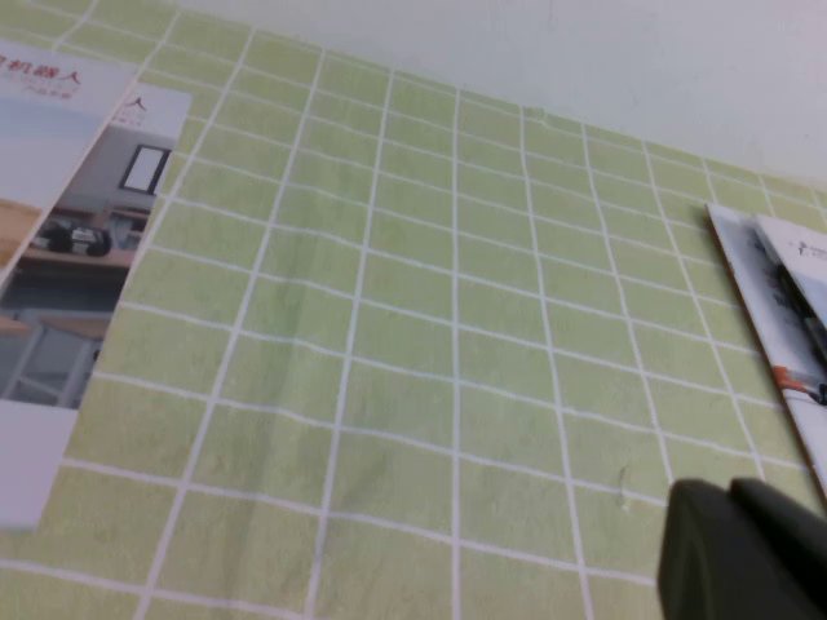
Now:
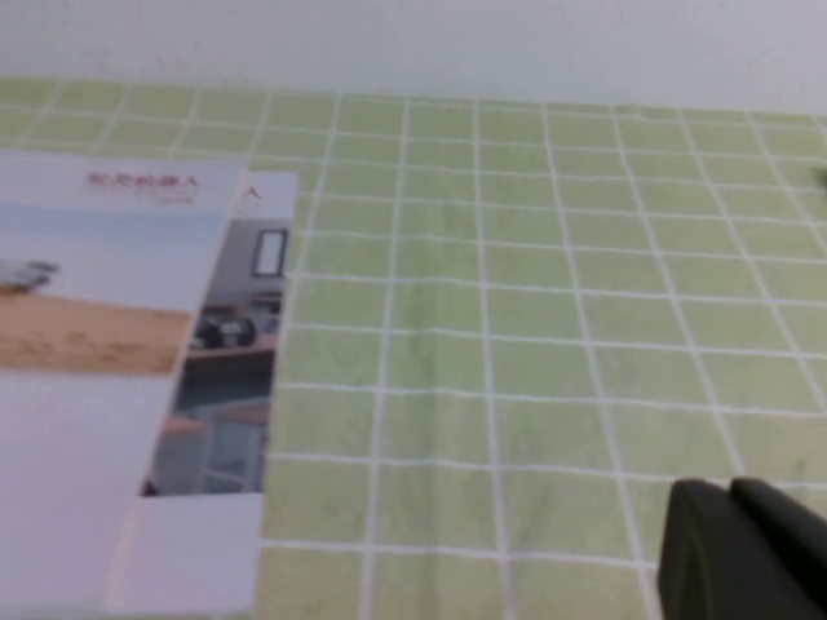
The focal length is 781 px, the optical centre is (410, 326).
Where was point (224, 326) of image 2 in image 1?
[75, 231]
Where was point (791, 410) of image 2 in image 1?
[627, 421]
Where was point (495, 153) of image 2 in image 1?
[402, 124]
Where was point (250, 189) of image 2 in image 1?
[136, 99]
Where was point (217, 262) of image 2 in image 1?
[84, 166]
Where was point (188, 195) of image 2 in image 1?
[66, 91]
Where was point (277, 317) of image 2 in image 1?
[138, 235]
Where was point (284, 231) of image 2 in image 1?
[166, 151]
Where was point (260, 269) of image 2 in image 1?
[130, 183]
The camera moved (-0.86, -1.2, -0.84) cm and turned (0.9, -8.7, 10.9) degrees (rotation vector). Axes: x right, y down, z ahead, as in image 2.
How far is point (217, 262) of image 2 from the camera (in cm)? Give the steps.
In image 1: (84, 166)
Lens distortion: small
Corrected for the turn = (84, 166) rotated by (-0.9, 8.7, -10.9) degrees = (194, 237)
Shift in y = 237 − 262 = -25 px
Pixels from centre = 237 − 326 = -89 px
Depth = (focal length × move down − pixels from centre × move ahead) ÷ shift = (781 × (-1.2) − (-89) × (-0.84)) ÷ (-25) = (-937.2 − 74.76) ÷ (-25) = -1011.96 ÷ (-25) = 40.5 cm
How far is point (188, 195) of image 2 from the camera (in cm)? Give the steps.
In image 1: (66, 91)
Lens distortion: small
Corrected for the turn = (66, 91) rotated by (-0.9, 8.7, -10.9) degrees = (166, 171)
Shift in y = 171 − 195 = -24 px
Pixels from centre = 171 − 326 = -155 px
Depth = (focal length × move down − pixels from centre × move ahead) ÷ shift = (781 × (-1.2) − (-155) × (-0.84)) ÷ (-24) = (-937.2 − 130.2) ÷ (-24) = -1067.4 ÷ (-24) = 44.5 cm
